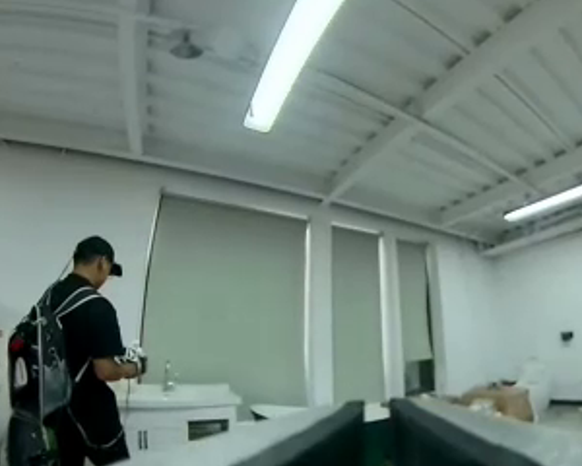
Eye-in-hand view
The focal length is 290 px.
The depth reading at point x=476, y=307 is 3.62 metres.
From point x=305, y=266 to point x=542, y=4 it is 2.92 metres.
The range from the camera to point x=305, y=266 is 3.14 metres.
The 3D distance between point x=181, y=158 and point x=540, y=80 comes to 2.96 metres.
